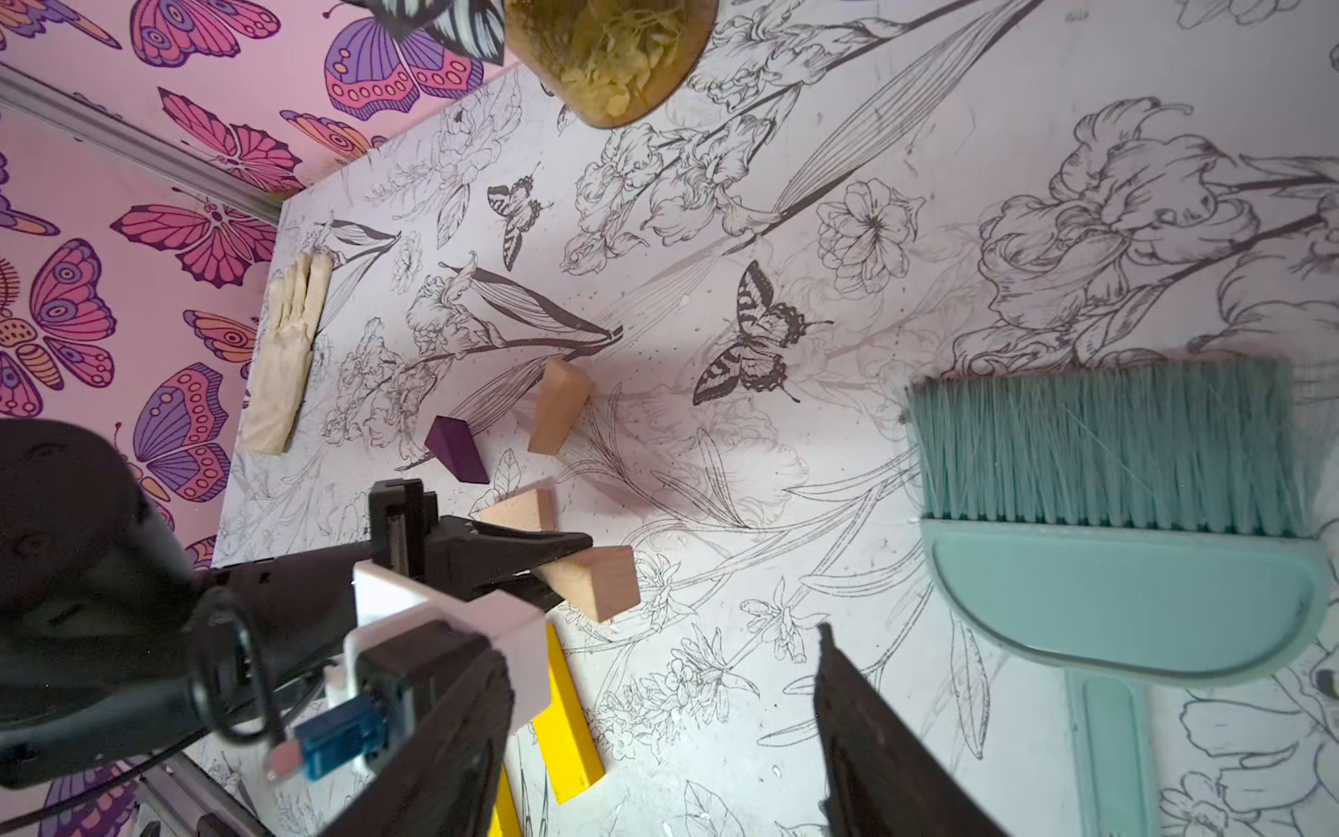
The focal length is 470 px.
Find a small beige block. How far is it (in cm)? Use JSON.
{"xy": [565, 388], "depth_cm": 32.5}
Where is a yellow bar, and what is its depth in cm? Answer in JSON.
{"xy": [574, 765], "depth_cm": 28.5}
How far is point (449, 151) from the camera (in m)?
0.503
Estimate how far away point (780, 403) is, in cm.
27.5
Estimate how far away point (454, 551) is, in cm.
20.4
